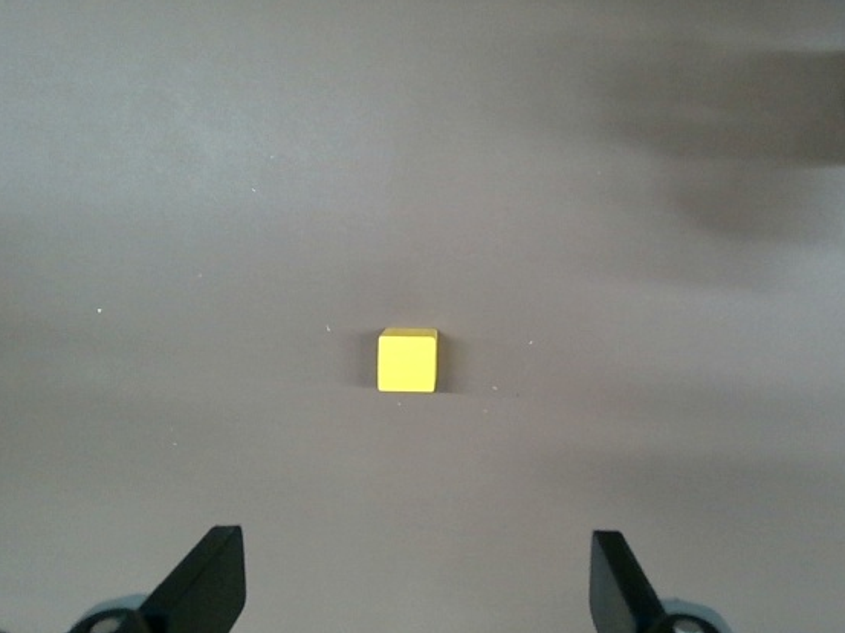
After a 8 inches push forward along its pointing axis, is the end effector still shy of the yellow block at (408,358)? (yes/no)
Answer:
Yes.
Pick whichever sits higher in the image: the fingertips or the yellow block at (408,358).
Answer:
The yellow block at (408,358).
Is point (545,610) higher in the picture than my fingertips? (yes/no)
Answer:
No.
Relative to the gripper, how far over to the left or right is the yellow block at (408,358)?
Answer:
32 millimetres left.
